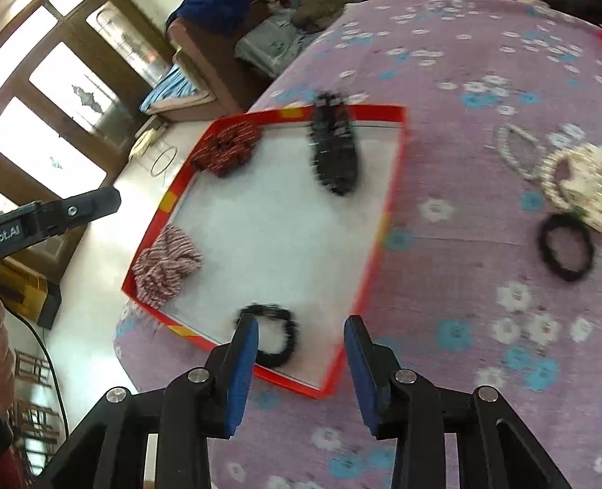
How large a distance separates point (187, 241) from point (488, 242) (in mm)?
283

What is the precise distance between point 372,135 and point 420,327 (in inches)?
7.44

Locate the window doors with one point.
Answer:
[52, 116]

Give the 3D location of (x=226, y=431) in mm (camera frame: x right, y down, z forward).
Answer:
(-19, 49, 60)

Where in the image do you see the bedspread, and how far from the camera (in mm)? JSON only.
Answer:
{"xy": [465, 277], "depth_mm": 177}

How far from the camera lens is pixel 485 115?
0.225 meters

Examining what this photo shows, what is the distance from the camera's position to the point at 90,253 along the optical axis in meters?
2.268

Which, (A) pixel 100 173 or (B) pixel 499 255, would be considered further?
(A) pixel 100 173

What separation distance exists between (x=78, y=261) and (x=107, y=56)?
2.398 m

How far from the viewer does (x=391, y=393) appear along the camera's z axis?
7.0 centimetres

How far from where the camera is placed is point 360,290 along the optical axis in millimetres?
179

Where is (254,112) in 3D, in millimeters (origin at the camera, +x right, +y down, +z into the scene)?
(-59, -168, 328)

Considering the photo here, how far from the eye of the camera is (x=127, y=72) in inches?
95.32

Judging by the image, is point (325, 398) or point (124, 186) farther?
point (124, 186)

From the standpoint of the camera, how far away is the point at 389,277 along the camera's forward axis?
0.667 ft

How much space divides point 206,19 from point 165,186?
132.8cm

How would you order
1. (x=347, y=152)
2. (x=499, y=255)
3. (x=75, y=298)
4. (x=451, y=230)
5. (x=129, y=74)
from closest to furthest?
(x=499, y=255), (x=451, y=230), (x=347, y=152), (x=75, y=298), (x=129, y=74)

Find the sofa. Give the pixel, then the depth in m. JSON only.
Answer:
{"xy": [208, 57], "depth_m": 1.377}

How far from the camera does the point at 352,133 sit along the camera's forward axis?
24.3cm

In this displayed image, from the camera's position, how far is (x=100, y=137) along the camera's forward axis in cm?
250.9
